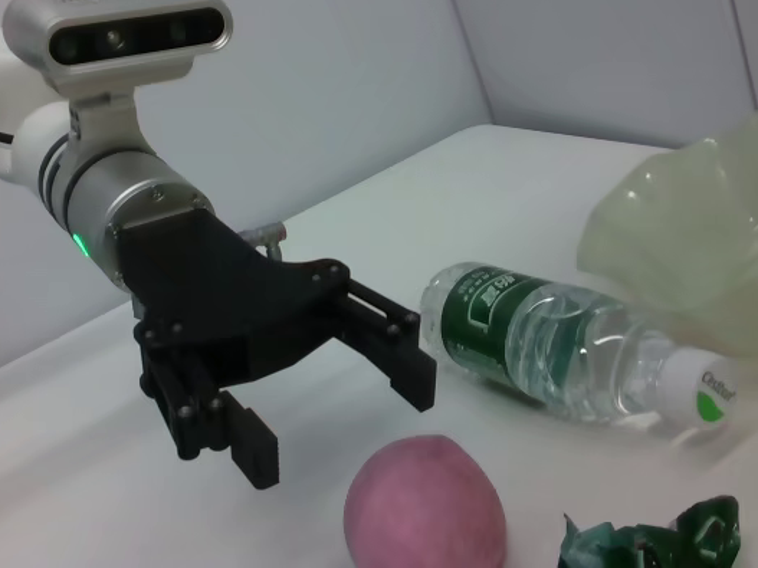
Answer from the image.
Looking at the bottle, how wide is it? ~60 millimeters
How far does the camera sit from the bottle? ~402 millimeters
